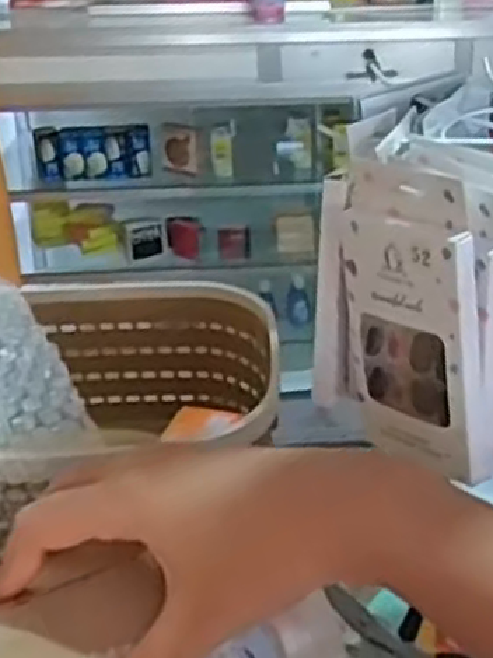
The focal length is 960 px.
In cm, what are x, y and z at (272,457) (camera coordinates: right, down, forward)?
(1.0, 4.5, 34.9)

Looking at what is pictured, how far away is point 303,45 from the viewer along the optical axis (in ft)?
5.703

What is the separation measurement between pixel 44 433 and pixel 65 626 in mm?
104

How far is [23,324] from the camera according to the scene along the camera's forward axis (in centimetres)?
53.0

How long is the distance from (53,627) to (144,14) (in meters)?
1.592

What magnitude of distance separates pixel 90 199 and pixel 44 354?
1.511 m

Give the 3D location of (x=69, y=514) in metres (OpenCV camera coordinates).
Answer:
(-0.065, 0.067, 0.371)

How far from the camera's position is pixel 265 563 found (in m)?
0.346

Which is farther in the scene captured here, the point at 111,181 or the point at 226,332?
the point at 111,181

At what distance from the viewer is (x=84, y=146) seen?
1868mm

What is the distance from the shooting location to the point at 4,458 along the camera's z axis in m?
0.459

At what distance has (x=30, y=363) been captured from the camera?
49.5 cm

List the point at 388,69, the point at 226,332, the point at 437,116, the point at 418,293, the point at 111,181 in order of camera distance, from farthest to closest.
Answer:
1. the point at 111,181
2. the point at 388,69
3. the point at 226,332
4. the point at 437,116
5. the point at 418,293

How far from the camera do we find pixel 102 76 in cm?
188.8

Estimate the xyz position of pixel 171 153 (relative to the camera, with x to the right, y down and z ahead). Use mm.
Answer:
(-153, -362, 1958)

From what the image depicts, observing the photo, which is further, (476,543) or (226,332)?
(226,332)

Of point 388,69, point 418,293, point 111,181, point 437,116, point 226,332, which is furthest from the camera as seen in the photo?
point 111,181

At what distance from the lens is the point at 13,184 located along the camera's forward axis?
7.378 feet

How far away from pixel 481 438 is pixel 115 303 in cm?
25.4

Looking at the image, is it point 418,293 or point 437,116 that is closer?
point 418,293

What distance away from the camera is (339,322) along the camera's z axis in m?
0.467

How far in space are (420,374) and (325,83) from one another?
4.581 ft

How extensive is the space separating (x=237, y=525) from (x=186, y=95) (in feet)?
5.315
